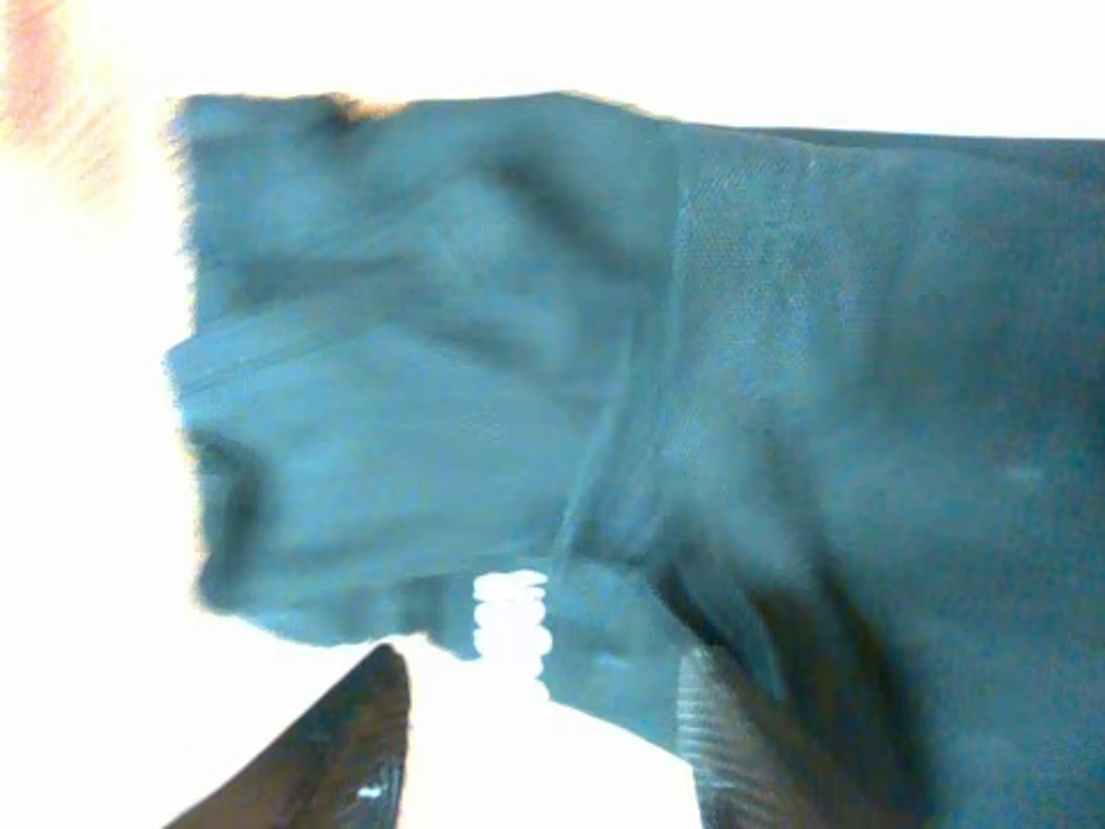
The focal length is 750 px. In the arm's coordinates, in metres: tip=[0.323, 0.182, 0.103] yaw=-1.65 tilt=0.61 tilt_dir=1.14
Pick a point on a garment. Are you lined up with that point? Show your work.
Garment: pixel (836, 388)
Where the gripper would land if lowered straight down: (791, 470)
Gap right in the image ≈ 0.009 m
Gap up in the image ≈ 0.022 m
Image right, in the arm's axes = (cos(yaw), sin(yaw)) = (cos(-1.65), sin(-1.65)) = (-0.079, -0.997)
Image up, in the arm's axes = (-sin(yaw), cos(yaw)) = (0.997, -0.079)
Move = gap right × image right + gap up × image up = 0.009 × (-0.079, -0.997) + 0.022 × (0.997, -0.079) = (0.021, -0.011) m
Goal = tip + move = (0.323, 0.182) + (0.021, -0.011) = (0.344, 0.171) m
Distance to move = √(0.021² + (-0.011)²) = 0.024 m
Lined up (within 0.02 m)? 0.024 ≥ 0.02, so no
